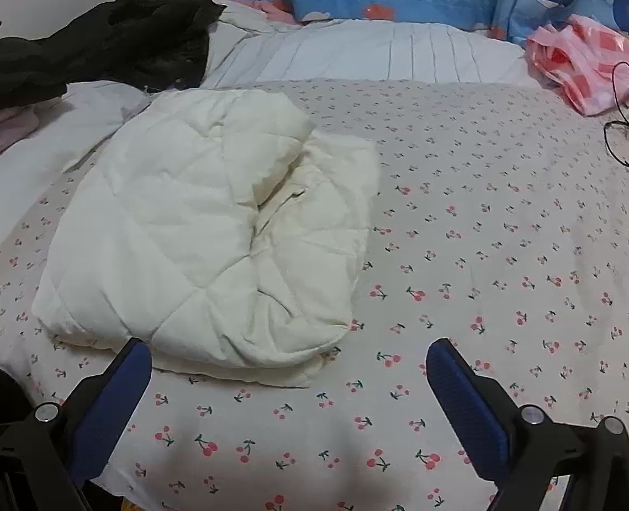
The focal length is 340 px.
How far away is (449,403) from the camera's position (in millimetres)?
97

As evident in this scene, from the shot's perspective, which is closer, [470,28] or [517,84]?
[517,84]

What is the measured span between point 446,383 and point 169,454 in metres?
0.216

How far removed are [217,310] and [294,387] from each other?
8.8 centimetres

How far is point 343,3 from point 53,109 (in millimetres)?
910

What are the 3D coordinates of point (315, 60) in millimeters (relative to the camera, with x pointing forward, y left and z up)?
(757, -9, 485)

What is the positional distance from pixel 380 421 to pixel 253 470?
9.7 cm

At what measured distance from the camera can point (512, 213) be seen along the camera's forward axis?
1.277ft

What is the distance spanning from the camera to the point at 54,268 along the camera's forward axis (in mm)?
236

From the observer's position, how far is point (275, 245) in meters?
0.273

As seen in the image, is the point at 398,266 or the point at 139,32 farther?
the point at 139,32

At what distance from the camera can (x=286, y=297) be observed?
23.6cm

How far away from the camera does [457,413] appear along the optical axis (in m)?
0.091

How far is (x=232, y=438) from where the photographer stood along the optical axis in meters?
0.220

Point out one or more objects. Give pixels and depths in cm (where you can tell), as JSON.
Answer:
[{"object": "cream quilted garment", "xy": [205, 228], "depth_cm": 24.7}, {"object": "pink checked bag", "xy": [586, 58]}, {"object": "bed", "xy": [481, 239], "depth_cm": 36.3}]

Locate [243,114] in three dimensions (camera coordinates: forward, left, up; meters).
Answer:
(0.317, 0.070, 0.141)

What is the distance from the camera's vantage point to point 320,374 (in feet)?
0.836

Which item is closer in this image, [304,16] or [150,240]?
[150,240]
